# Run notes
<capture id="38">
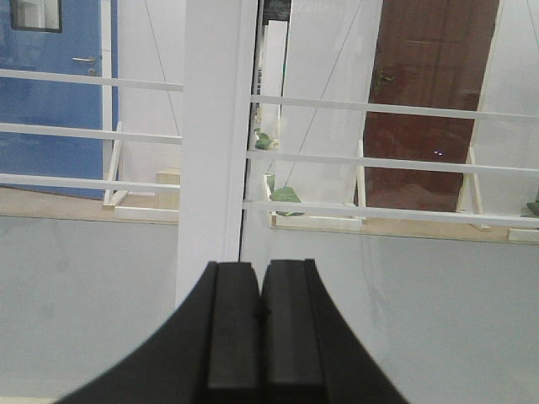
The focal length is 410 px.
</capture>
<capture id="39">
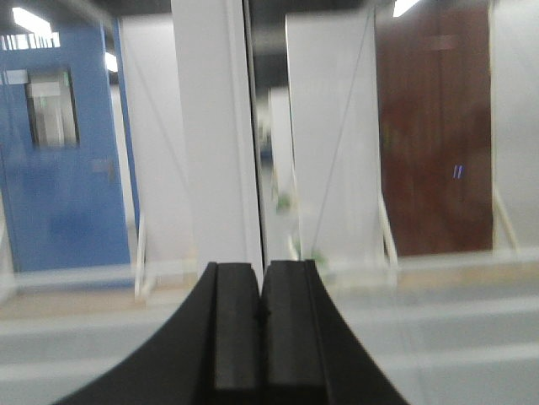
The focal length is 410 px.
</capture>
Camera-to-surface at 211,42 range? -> Around 431 mm
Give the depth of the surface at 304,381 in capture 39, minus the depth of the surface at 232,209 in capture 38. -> -423 mm
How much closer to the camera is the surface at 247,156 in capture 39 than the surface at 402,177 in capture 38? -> 91 mm
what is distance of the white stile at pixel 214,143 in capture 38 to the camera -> Around 474 mm
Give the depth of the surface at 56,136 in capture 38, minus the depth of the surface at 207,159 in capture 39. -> 72 mm
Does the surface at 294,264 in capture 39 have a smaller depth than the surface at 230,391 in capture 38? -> No
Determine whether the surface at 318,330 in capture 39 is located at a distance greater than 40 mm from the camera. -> Yes
